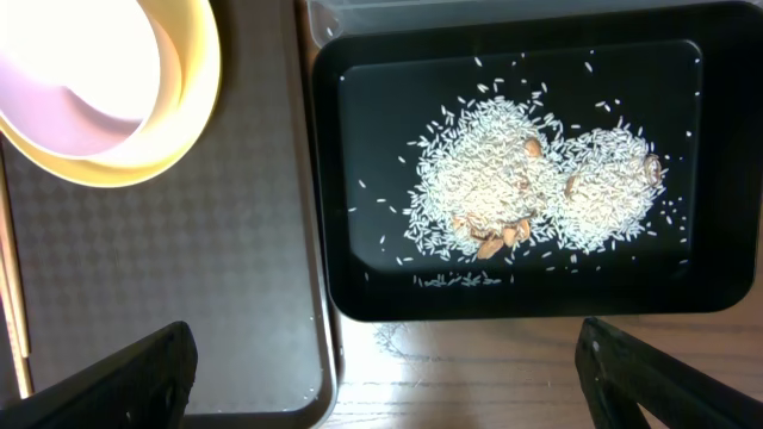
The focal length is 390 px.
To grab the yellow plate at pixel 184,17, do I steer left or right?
Left
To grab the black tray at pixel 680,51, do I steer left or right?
Right
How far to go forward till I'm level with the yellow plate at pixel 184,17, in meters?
0.232 m
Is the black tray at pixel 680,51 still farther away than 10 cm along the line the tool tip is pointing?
Yes
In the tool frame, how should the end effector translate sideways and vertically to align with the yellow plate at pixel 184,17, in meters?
0.139 m left, 0.084 m up
